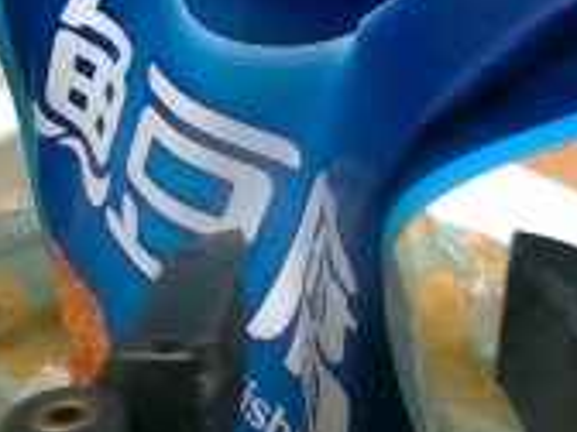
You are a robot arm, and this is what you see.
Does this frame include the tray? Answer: no
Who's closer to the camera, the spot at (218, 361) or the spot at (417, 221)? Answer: the spot at (218, 361)
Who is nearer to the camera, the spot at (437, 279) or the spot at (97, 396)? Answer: the spot at (97, 396)
